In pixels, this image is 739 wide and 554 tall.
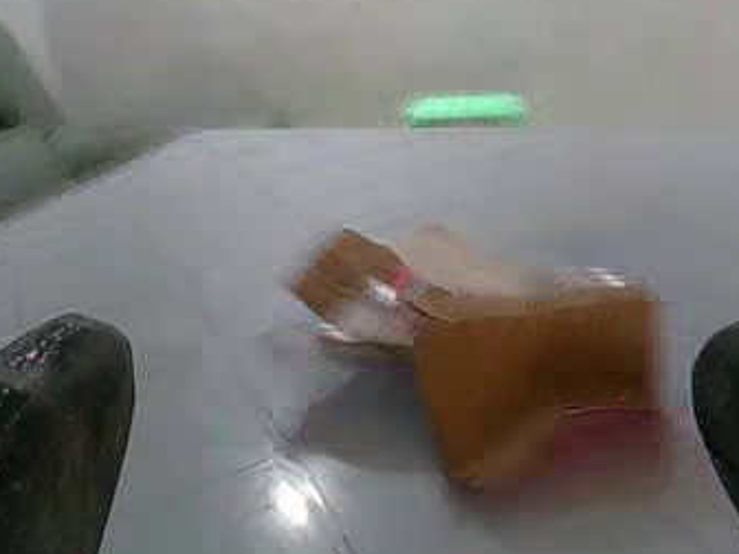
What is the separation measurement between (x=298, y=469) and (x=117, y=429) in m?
0.234

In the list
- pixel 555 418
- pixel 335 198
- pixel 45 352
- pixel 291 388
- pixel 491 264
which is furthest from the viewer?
pixel 335 198

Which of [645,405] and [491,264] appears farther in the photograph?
[491,264]

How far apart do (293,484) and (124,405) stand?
0.221 metres

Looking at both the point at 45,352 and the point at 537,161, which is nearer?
the point at 45,352

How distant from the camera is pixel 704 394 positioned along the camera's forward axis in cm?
10.2

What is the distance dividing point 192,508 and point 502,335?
124 mm

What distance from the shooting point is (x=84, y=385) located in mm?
86

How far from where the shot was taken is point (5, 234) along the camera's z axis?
0.739m

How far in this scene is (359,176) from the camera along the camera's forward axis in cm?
83.7

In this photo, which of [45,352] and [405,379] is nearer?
[45,352]

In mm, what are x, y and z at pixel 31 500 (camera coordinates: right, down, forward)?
(-27, 18, 69)

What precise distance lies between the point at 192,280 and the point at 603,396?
289 mm

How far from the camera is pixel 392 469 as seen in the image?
0.318 meters

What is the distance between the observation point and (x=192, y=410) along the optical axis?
37.2cm

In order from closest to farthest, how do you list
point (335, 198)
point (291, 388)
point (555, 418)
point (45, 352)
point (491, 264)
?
point (45, 352) → point (555, 418) → point (291, 388) → point (491, 264) → point (335, 198)

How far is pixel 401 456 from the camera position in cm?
32.5

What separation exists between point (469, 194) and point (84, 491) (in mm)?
718

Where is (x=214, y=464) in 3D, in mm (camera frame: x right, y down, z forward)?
(-58, 70, 329)

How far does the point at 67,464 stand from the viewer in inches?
3.06

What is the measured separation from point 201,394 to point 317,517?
0.111 meters

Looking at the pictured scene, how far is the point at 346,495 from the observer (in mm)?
304

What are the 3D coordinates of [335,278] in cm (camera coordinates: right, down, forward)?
(-1.6, 0.1, 41.8)
